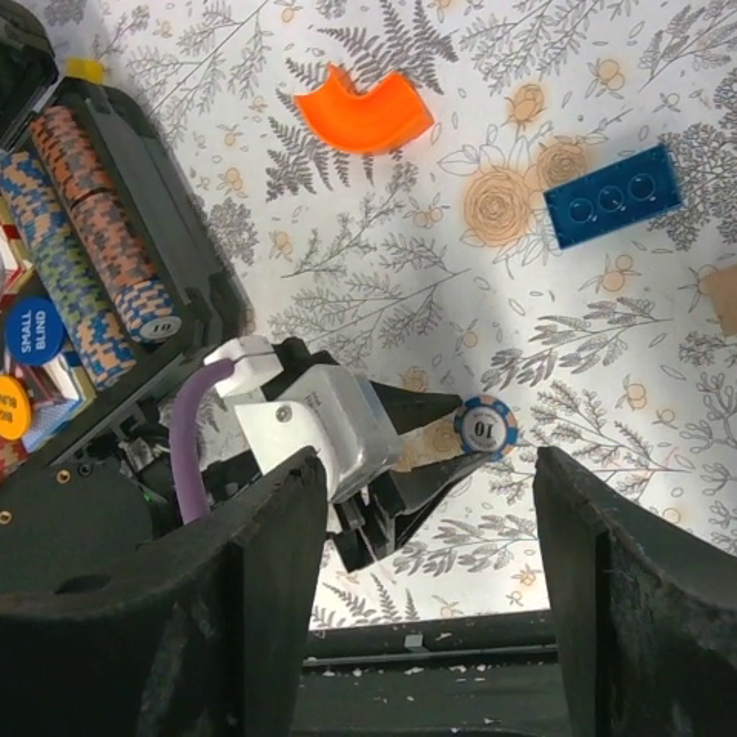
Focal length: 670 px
### Give me the longest visible dimension of the blue-backed card deck at [624, 192].
A: 9.5 centimetres B: 6.3 centimetres
B

### What's the depth to the poker chip at [482, 418]?
A: 68.3 centimetres B: 117.8 centimetres C: 39.7 centimetres
C

### In the real world, how wide is the blue-backed card deck at [624, 192]?
A: 6.6 centimetres B: 3.0 centimetres
B

